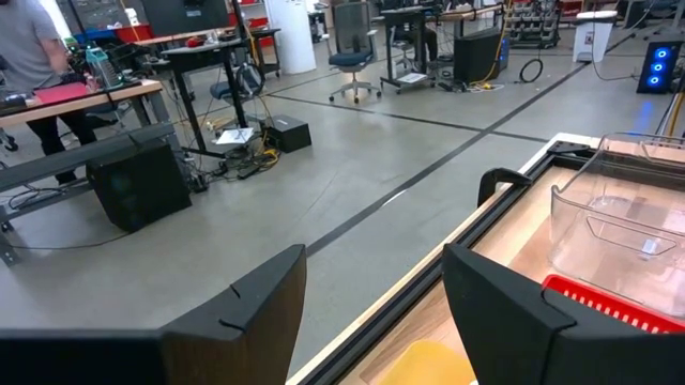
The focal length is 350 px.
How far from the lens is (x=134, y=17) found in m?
3.79

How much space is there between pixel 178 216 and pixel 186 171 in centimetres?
34.3

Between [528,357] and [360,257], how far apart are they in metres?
1.74

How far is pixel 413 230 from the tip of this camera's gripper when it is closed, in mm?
1859

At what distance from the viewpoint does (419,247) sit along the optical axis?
1788mm

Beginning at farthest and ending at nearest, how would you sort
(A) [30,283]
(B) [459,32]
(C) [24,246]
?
(B) [459,32] > (C) [24,246] > (A) [30,283]

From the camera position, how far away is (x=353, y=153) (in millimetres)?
2950

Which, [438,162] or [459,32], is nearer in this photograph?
[438,162]

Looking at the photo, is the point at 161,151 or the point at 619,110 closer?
the point at 161,151

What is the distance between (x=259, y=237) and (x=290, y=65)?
444.7 centimetres

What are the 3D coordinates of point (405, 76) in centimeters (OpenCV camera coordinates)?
(78.5, -157.5, 455.6)

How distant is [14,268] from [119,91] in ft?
4.05

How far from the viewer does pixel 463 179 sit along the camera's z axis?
235.1 centimetres

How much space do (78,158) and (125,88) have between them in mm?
525

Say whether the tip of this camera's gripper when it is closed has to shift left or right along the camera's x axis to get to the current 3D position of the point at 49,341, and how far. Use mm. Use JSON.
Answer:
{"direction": "left", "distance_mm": 39}

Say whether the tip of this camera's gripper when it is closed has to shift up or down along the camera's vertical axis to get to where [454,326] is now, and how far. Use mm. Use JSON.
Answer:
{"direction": "down", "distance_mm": 124}

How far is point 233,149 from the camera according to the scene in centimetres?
317.1

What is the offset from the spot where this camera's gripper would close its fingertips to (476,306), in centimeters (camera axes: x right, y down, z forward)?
(2.2, 0.8, -2.6)

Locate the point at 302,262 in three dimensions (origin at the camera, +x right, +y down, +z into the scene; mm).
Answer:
(-12, 18, 95)

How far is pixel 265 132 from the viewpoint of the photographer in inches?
128.35

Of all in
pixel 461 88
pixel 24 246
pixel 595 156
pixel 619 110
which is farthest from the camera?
pixel 461 88

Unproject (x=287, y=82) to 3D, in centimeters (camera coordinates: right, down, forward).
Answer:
(-92.5, -180.0, 550.6)

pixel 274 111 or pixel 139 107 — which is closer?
pixel 139 107

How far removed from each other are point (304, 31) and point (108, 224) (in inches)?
173.19

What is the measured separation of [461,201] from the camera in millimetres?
2116

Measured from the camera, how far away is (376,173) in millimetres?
2567

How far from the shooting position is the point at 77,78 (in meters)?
2.33
